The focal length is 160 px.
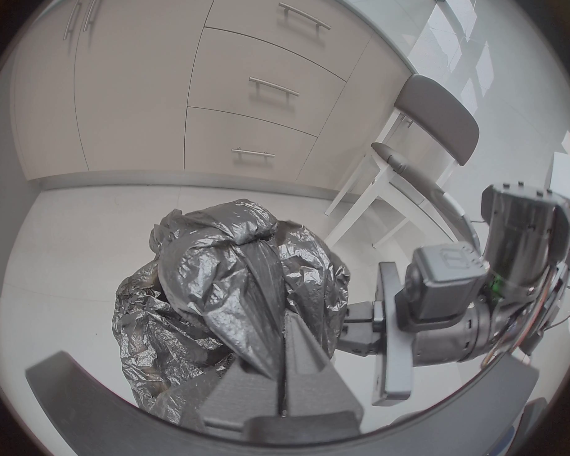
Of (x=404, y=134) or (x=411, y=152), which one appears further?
(x=411, y=152)

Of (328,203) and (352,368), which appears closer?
(352,368)

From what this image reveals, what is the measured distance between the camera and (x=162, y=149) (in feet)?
1.310

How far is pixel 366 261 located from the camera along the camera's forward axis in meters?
0.732

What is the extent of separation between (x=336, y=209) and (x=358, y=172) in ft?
0.995

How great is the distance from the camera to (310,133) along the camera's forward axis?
530mm

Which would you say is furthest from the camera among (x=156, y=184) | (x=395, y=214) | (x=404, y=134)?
(x=395, y=214)

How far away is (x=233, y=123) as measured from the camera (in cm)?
42.5

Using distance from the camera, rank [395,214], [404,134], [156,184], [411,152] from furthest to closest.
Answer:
[395,214] > [411,152] > [404,134] > [156,184]

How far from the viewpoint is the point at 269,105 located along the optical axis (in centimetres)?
41.3

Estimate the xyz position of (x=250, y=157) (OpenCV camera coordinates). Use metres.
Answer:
(-0.124, -0.255, 0.540)

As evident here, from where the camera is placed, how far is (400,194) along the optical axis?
0.316m

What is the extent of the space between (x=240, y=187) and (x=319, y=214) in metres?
0.420

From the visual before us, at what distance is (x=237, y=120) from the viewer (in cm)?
42.1

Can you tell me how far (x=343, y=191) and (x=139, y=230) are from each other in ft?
2.788

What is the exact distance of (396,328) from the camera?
0.248 ft

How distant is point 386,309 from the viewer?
90 mm

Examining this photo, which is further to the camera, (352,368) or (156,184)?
(156,184)

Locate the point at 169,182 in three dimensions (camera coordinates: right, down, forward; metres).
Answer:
(-0.469, -0.188, 0.551)

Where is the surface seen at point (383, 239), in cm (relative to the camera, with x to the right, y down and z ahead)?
(55.4, 6.3, 81.7)

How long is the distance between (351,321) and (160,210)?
634 mm

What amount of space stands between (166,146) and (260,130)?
30.8cm

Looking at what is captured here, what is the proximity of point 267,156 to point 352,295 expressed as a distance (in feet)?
2.008
